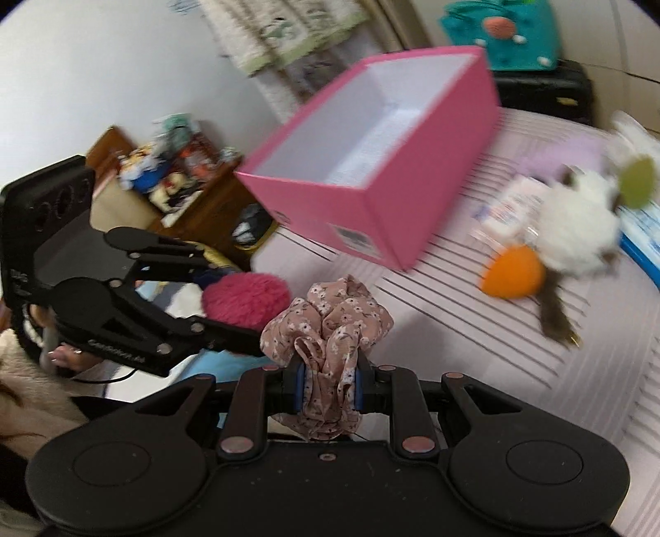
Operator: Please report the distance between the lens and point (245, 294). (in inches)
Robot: 7.7
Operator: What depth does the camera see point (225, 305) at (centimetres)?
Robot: 19.1
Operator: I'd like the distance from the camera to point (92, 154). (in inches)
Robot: 41.9
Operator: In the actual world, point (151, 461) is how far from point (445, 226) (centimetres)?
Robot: 29.7
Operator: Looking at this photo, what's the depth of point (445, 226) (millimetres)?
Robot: 283
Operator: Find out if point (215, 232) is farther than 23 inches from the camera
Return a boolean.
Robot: true
